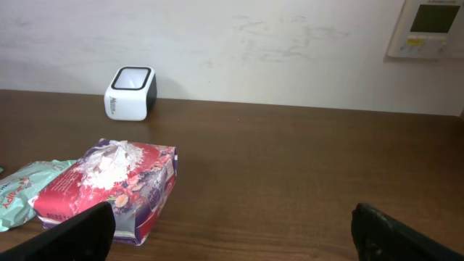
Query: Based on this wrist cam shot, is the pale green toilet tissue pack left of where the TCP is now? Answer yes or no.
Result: Yes.
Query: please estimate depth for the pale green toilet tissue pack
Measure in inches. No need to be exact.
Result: 11 inches.
